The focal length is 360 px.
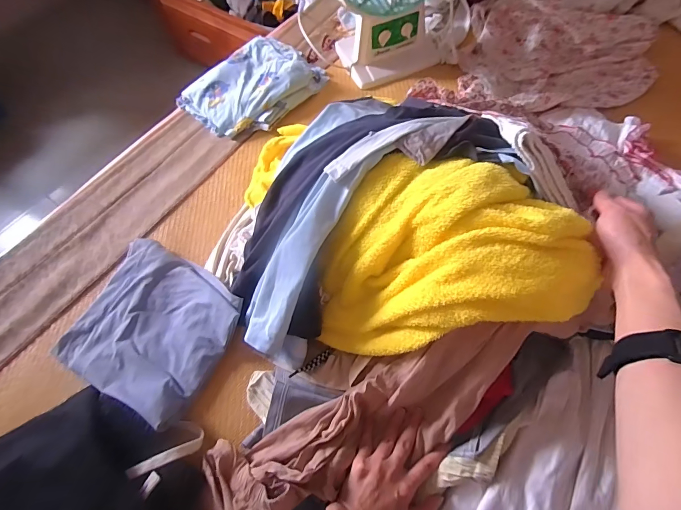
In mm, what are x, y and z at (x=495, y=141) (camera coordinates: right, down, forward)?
(175, -128, 402)

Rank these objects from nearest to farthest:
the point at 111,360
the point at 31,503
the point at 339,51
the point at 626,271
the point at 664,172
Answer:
the point at 626,271 < the point at 31,503 < the point at 111,360 < the point at 664,172 < the point at 339,51

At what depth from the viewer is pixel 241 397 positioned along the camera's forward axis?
49.2 cm

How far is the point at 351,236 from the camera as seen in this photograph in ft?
1.37

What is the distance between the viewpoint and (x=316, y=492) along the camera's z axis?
40.8 centimetres

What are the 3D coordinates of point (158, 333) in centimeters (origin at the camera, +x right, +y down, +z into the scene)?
(-26.8, 11.6, 52.5)

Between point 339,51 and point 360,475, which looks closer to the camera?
point 360,475

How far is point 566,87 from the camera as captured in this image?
2.297 ft

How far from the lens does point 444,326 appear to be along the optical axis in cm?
36.0

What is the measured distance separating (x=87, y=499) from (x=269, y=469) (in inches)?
7.95

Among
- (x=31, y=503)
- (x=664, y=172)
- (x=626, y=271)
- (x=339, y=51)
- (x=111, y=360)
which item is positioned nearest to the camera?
(x=626, y=271)

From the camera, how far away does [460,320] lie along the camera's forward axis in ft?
1.15

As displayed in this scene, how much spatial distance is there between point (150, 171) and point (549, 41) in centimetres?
82.7

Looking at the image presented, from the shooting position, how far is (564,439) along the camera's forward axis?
0.42 m

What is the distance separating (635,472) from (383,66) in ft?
2.44

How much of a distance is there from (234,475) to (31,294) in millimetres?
435

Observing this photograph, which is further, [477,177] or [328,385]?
[328,385]

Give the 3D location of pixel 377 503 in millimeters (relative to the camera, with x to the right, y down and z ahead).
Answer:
(42, 280, 401)

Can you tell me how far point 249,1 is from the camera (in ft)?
3.96

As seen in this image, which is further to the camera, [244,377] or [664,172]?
[664,172]

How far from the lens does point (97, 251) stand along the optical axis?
0.60 meters

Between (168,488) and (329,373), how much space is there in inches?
8.95

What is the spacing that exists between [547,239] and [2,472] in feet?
2.17
